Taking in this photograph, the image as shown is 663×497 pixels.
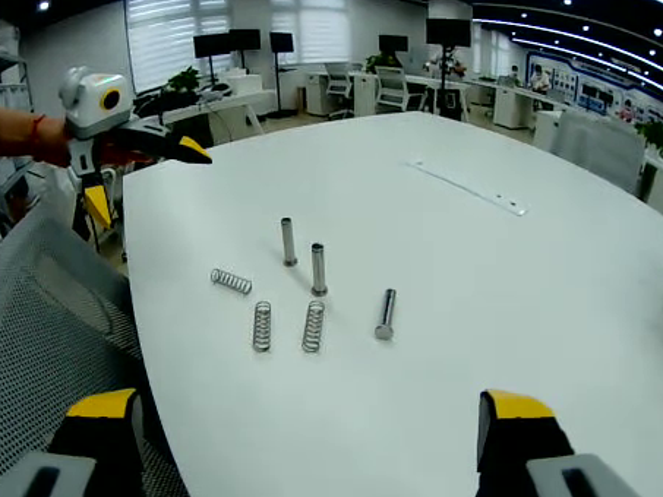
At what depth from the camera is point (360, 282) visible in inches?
13.32

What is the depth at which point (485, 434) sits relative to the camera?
0.260 ft

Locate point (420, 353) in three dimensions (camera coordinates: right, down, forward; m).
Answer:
(0.081, 0.093, 0.258)

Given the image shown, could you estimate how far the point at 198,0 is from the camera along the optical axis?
10.327 ft

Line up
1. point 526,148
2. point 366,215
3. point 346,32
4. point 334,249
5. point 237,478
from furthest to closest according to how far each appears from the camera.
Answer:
point 346,32 > point 526,148 > point 366,215 > point 334,249 > point 237,478

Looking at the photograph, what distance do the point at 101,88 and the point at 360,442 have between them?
41.1cm

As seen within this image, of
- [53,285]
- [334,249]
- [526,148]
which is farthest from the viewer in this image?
[526,148]

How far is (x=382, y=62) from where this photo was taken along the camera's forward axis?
3.649 m

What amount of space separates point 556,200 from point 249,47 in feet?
15.694

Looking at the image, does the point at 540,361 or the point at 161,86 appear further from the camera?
the point at 161,86

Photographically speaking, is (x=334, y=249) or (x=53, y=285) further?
(x=334, y=249)

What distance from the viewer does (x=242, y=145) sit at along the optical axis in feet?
2.728

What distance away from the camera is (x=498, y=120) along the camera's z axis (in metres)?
4.563

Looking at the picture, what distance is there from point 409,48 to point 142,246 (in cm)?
617.6

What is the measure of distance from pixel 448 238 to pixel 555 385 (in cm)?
24.7

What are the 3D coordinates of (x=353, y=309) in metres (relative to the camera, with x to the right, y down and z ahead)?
(0.022, 0.061, 0.306)

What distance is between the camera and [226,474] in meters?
0.166

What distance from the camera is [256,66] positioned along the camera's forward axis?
419.6 cm

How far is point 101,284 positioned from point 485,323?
1.464 ft

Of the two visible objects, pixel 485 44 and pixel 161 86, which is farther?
pixel 485 44

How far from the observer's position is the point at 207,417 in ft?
0.670

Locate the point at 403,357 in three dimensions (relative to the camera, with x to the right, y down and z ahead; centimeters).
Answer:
(6.4, 9.6, 25.6)

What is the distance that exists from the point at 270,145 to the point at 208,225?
0.430m
